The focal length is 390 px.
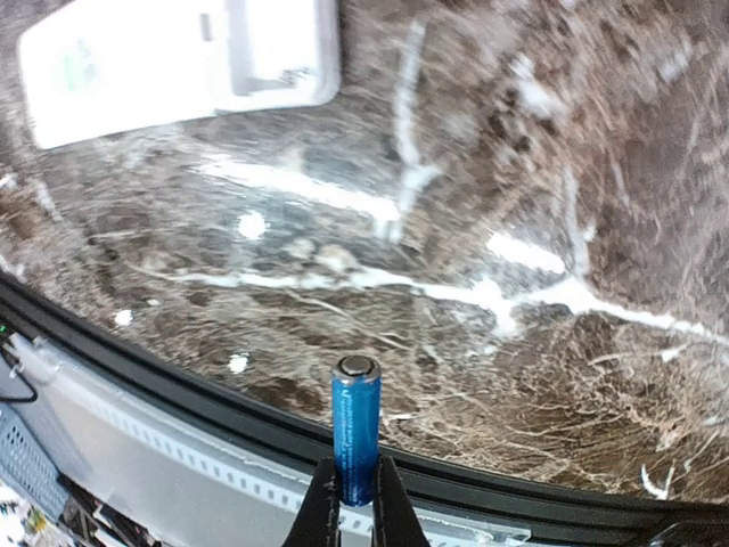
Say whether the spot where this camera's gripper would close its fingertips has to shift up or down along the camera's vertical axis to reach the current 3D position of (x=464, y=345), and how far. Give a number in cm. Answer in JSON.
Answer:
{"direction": "up", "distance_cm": 2.5}

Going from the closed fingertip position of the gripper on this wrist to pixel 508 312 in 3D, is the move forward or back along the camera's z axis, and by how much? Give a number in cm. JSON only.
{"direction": "forward", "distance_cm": 3.7}

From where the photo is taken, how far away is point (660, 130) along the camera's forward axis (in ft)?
0.28

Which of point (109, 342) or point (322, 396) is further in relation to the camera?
point (109, 342)

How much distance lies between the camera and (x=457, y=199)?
115 mm

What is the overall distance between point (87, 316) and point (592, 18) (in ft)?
0.93

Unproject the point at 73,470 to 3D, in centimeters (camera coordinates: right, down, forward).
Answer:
(-44.7, 31.1, 45.6)

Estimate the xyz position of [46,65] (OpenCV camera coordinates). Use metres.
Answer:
(-0.121, -0.082, 0.105)

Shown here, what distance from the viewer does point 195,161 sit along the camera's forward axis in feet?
0.43

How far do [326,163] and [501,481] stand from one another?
18.3cm

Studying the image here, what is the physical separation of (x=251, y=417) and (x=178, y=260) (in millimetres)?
100

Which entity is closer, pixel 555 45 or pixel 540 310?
pixel 555 45

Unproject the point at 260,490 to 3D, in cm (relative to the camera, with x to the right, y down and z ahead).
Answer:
(-6.8, 15.7, 24.9)

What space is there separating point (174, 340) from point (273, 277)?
0.08 metres

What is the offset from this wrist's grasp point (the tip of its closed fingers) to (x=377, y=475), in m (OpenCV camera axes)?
(0.005, -0.006, -0.013)

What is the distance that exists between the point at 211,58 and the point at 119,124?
0.148 feet

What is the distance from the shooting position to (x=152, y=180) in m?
0.14

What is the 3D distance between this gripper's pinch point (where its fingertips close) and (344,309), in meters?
0.07

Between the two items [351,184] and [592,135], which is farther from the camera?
[351,184]

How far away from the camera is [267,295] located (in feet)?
0.51

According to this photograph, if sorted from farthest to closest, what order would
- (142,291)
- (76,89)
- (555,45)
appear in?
(142,291) → (76,89) → (555,45)

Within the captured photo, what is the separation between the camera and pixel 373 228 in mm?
128

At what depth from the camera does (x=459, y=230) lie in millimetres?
120

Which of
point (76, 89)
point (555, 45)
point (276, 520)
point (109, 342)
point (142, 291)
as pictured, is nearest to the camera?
point (555, 45)

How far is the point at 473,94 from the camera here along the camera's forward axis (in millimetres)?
98

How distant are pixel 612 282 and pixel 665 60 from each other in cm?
7.4

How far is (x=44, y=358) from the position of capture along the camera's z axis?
0.26 meters
